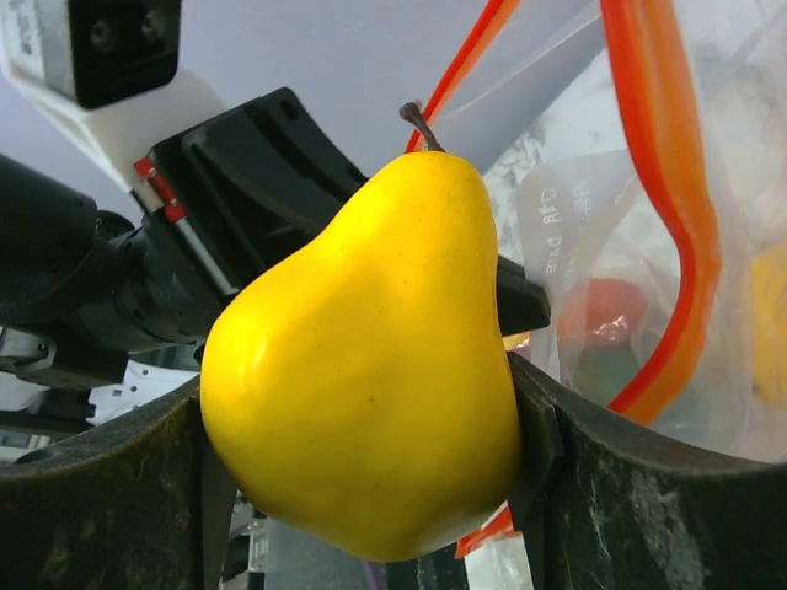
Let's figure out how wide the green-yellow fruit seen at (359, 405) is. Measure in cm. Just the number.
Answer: 6.3
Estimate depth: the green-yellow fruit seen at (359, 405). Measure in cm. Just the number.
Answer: 9.0
